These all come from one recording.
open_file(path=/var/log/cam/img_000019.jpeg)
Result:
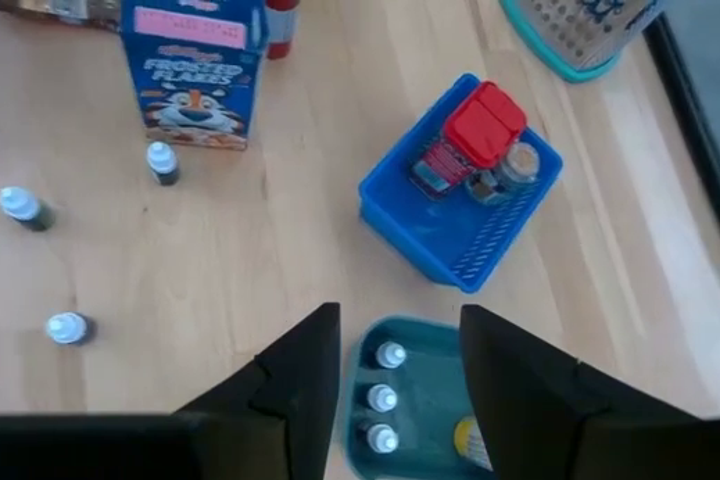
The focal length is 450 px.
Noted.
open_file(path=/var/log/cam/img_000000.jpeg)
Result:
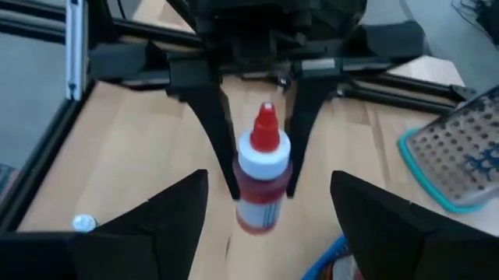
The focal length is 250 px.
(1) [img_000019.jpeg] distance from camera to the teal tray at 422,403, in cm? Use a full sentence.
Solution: The depth of the teal tray at 422,403 is 34.7 cm.
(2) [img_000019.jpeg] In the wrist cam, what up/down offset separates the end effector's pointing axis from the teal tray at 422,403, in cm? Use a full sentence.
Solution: Aligning the fingers with the teal tray at 422,403, as seen in the wrist camera, takes a vertical move of 17.8 cm down.
